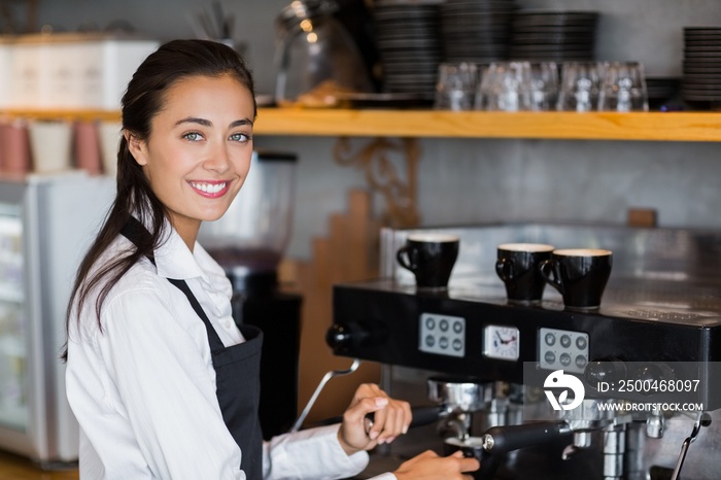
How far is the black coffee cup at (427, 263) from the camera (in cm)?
182.7
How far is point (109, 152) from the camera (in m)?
3.41
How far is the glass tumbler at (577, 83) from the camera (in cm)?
209.6
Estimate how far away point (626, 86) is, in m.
2.03
